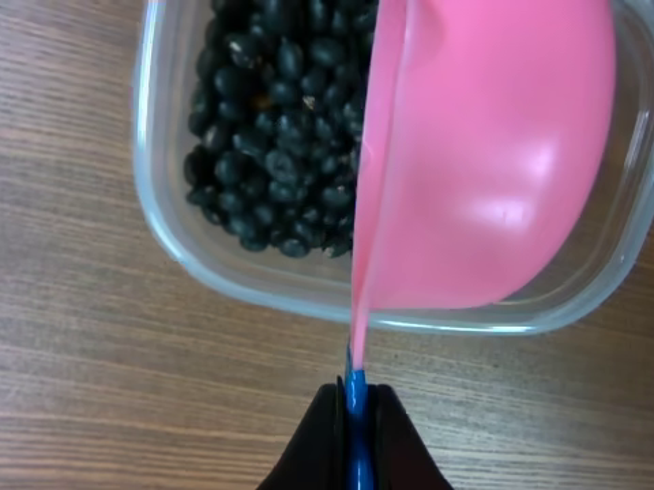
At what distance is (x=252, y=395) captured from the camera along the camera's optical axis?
222 mm

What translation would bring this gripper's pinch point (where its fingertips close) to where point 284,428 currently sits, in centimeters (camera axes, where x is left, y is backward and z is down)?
(2.8, -13.4, 6.0)

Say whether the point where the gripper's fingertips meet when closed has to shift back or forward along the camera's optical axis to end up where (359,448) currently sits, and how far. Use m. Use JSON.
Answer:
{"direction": "back", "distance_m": 0.018}

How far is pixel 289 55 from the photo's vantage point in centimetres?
13.2

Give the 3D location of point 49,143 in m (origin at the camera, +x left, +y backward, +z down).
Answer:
(0.111, -0.185, -0.041)

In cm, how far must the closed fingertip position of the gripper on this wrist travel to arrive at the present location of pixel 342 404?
1.2

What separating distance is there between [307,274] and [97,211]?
10.7 cm

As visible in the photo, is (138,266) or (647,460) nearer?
(138,266)

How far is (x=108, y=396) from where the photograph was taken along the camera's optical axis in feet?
0.705

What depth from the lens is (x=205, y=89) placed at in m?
0.130

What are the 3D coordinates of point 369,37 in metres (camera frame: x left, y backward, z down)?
(-0.013, -0.135, -0.064)

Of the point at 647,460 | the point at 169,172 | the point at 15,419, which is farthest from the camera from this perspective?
the point at 647,460

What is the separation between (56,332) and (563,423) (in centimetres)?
27.1

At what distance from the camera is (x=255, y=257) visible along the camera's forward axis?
0.139m

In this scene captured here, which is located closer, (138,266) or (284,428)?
(138,266)

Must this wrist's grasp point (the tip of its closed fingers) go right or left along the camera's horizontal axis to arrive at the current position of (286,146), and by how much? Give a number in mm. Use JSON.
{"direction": "left", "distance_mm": 19}

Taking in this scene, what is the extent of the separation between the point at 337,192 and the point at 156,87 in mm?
60

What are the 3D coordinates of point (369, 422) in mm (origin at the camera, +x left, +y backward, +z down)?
(-8, -79, 32)

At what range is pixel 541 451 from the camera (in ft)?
0.824

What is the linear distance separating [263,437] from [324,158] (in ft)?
0.517

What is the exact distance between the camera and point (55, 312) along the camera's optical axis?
7.97 inches

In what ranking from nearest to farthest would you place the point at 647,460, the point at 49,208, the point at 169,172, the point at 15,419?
the point at 169,172
the point at 49,208
the point at 15,419
the point at 647,460

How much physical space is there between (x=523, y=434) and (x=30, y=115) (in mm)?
289

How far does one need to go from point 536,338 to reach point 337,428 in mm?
195

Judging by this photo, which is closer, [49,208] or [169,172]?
[169,172]

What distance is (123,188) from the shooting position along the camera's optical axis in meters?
0.192

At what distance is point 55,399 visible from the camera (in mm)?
213
